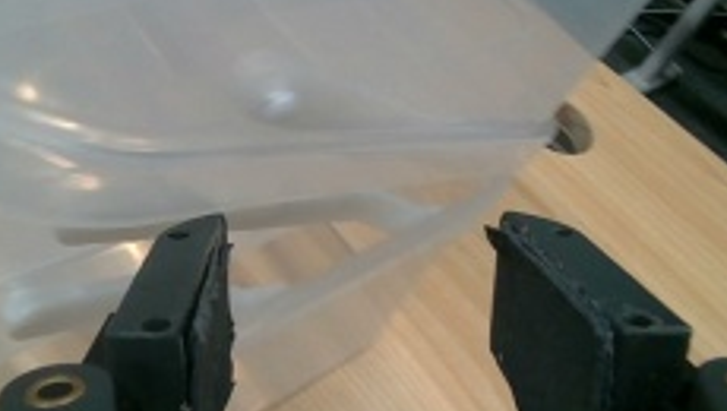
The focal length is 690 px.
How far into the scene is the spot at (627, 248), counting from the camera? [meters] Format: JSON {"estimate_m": 0.357}
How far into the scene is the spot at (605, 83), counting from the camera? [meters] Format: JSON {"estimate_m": 0.445}
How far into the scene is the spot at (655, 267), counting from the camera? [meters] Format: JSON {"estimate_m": 0.355}
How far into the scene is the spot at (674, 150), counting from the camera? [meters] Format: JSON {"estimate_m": 0.424}
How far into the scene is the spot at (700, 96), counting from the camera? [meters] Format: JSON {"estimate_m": 1.758}
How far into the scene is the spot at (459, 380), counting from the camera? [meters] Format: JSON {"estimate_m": 0.278}
